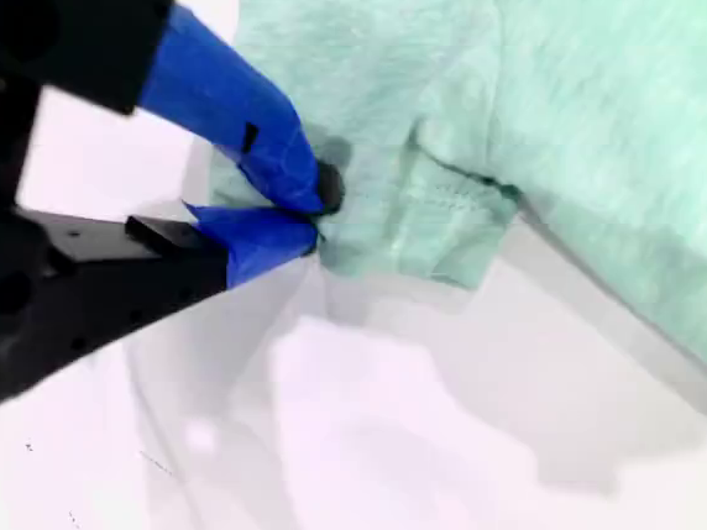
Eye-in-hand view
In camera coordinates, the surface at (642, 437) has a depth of 86 millimeters.
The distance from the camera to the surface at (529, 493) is 99 millimeters.
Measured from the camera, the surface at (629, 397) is 85 millimeters away.
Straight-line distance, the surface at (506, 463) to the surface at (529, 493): 7 millimeters.
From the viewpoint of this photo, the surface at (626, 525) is 90 millimeters away.
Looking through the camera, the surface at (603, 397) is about 88 millimeters away.
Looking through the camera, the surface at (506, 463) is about 100 millimeters away.
